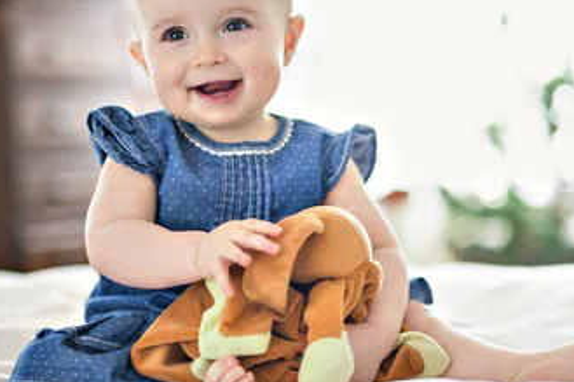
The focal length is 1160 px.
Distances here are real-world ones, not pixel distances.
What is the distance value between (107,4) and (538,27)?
5.30 feet

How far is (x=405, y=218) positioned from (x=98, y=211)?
3.32 metres

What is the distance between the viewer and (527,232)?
13.6 ft

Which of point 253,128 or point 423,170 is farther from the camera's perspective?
point 423,170

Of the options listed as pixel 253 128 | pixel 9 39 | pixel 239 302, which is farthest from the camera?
pixel 9 39

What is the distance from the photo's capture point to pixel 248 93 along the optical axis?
4.32 ft

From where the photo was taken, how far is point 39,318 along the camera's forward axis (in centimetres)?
162

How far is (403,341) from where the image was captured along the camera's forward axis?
4.15ft

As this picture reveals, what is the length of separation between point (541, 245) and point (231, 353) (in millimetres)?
3151

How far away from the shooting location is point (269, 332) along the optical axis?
1.12m

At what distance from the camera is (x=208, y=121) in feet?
4.34

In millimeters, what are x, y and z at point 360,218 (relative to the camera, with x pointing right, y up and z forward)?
(87, -33, 1377)

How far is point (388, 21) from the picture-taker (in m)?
4.50

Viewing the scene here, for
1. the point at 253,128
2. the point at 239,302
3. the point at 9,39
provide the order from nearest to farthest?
the point at 239,302, the point at 253,128, the point at 9,39

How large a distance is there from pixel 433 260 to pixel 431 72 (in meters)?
0.73

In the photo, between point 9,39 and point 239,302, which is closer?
point 239,302

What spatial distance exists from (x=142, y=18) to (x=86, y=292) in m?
0.61

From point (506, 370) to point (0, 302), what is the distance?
0.80 meters

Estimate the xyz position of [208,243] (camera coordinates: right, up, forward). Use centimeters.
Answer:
(-8, -5, 114)

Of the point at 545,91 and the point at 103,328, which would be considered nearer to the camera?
the point at 103,328

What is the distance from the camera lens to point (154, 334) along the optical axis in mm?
1189

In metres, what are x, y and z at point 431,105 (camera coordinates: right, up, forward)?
(0.56, 0.33, 4.48)

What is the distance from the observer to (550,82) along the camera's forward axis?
4273 millimetres
